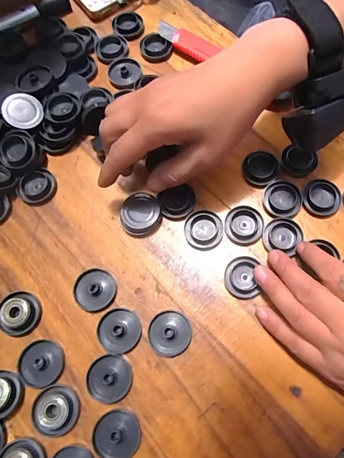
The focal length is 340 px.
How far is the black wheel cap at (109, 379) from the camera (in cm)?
24.8
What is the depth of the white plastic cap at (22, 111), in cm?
29.9
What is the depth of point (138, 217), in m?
0.281
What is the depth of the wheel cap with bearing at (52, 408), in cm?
23.9
